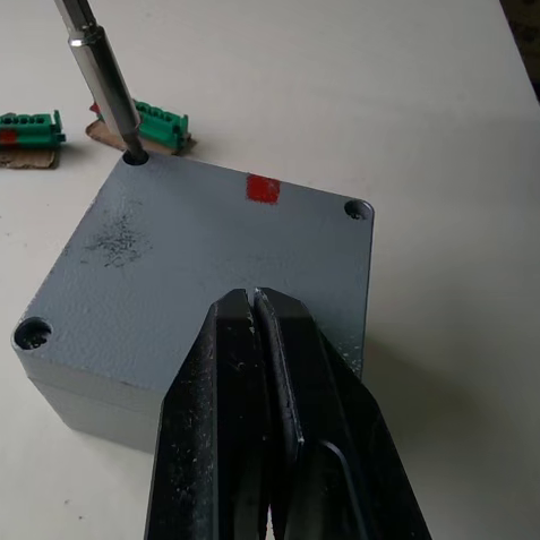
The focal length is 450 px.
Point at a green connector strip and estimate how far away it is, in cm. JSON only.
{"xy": [9, 131], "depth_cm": 19.9}
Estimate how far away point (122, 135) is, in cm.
11.7
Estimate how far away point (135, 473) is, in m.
0.135
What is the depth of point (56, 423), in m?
0.142
